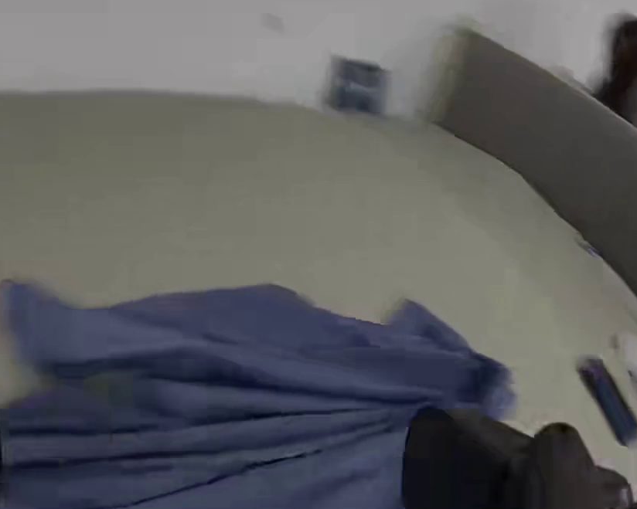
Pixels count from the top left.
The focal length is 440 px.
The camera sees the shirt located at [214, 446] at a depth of 33.1 cm.
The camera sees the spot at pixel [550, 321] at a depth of 68.7 cm.
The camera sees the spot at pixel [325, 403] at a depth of 39.8 cm.
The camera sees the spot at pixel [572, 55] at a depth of 167.3 cm.
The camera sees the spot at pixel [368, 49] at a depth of 114.5 cm.
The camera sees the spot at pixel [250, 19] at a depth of 91.6 cm.
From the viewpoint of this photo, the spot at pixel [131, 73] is 84.9 cm away.
